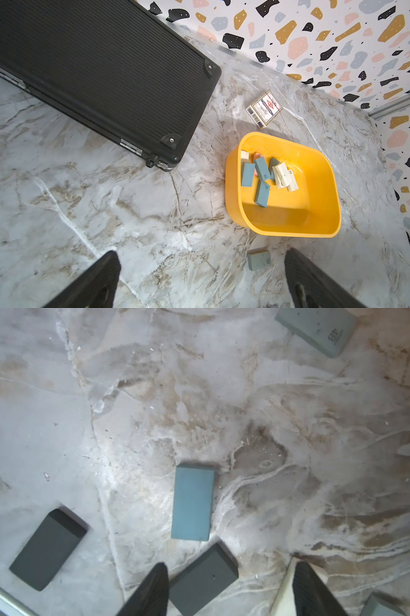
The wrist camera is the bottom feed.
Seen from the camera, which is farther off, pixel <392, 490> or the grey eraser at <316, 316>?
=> Looks like pixel <392, 490>.
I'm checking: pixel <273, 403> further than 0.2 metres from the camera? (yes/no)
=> No
